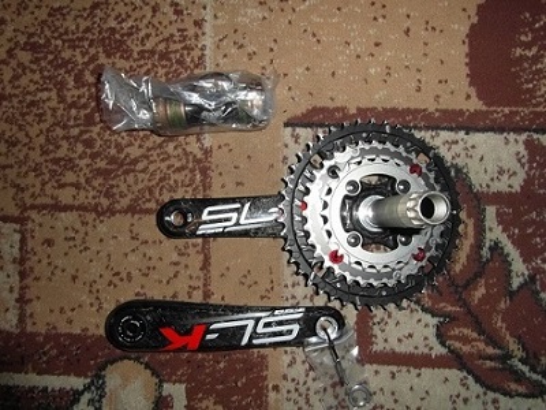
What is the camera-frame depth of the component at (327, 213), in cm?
29.5
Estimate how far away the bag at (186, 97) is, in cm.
33.6
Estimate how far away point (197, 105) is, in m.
0.314
